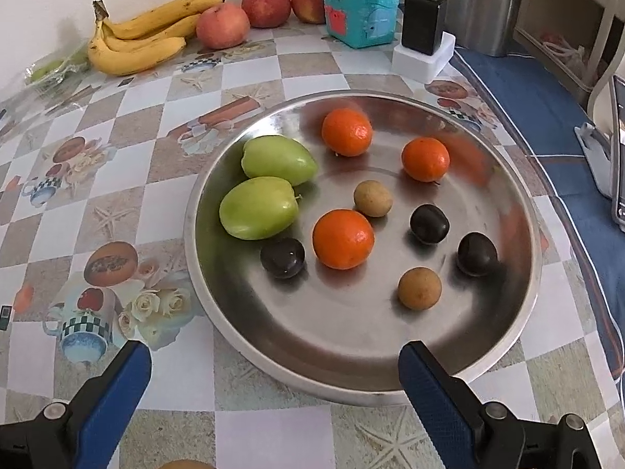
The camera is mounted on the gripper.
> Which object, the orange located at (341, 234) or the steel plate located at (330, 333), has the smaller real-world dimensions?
the orange
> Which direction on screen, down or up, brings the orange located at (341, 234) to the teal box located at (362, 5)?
up
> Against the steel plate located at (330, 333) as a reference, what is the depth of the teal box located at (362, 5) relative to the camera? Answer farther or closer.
farther
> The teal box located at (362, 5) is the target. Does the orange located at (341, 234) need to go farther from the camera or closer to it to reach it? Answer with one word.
farther
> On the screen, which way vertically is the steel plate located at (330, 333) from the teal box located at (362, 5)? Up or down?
down
